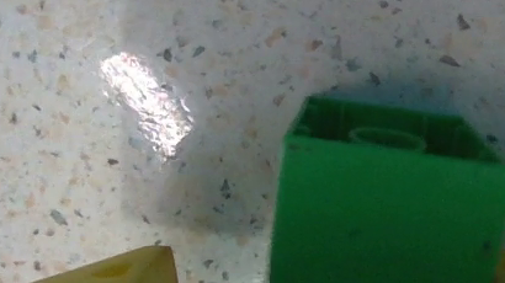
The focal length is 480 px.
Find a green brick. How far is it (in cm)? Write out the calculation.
Location: (393, 199)
Endpoints: (273, 234), (496, 263)
Size in pixels = √((496 − 273)² + (263 − 234)²) = 225 px
Physical size ≈ 3.1 cm
Depth = focal length × physical size / size in pixels = 480 × 3.1 / 225 = 6.6 cm
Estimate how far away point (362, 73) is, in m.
0.095
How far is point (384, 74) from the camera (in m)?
0.095
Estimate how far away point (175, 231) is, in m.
0.106
